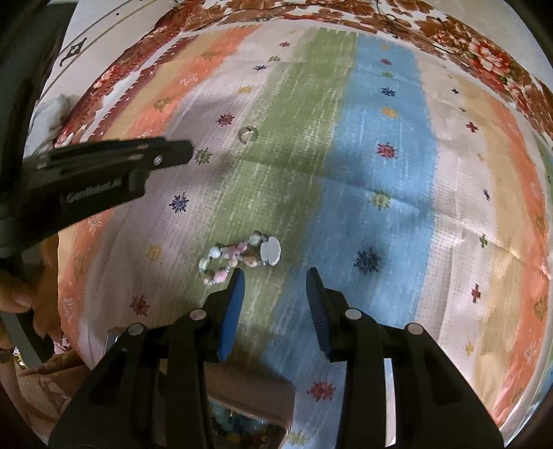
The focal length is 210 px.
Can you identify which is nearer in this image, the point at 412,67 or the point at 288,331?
the point at 288,331

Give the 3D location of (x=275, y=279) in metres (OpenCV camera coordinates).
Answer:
(-0.001, 0.047, 0.173)

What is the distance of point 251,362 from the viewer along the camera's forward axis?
153 millimetres

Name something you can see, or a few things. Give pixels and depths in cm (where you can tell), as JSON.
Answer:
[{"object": "white charm", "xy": [271, 251], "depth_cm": 17.7}, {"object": "jewelry box", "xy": [249, 410]}]

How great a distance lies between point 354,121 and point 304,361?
24.7 cm

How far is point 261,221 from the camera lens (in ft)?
0.626

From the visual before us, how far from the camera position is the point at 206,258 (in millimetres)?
184

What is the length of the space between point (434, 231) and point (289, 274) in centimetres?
14.6

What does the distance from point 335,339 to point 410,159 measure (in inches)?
8.03

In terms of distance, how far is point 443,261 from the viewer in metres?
0.155

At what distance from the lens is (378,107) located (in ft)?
0.703

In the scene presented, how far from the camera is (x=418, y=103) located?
0.214 meters

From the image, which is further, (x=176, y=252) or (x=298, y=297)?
(x=176, y=252)

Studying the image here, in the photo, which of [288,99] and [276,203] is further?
[288,99]

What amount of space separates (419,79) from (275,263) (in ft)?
1.232

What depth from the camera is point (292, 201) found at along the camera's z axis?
0.193 m

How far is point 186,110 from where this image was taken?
0.254 metres

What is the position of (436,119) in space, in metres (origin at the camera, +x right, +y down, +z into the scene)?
(0.218, -0.143, 0.201)
